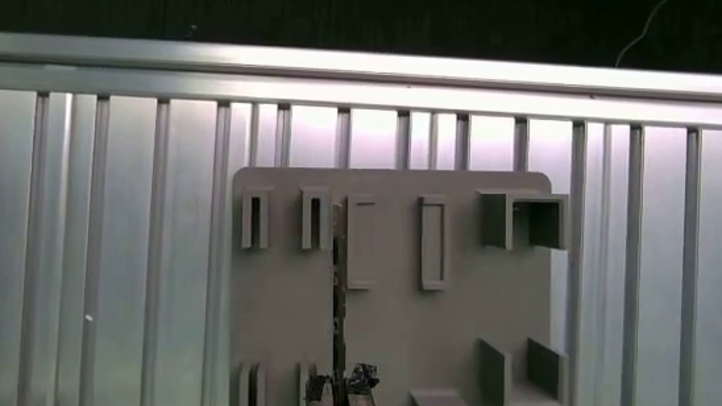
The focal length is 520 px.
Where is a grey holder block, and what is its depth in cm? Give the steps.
Pixel: (538, 390)
Opposite edges: (478, 376), (567, 376)
Apparent size = 567 - 478 = 89 px
Physical size ~ 5.2 cm
Distance = focal length * physical size / apparent size = 520 * 5.2 / 89 = 30.4 cm
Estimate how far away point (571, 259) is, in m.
0.346
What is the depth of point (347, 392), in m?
0.147
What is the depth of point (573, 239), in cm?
34.6
